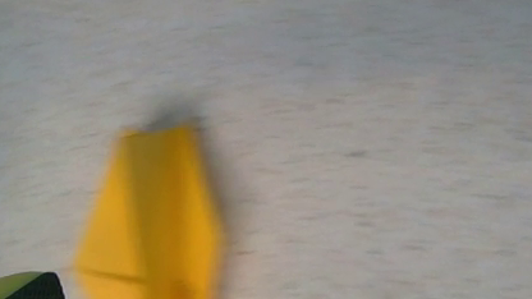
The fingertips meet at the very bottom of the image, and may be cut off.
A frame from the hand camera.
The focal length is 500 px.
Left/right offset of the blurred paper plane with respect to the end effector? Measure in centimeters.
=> Left: 8.7 centimetres.
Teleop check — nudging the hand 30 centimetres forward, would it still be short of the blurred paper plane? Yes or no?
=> No.
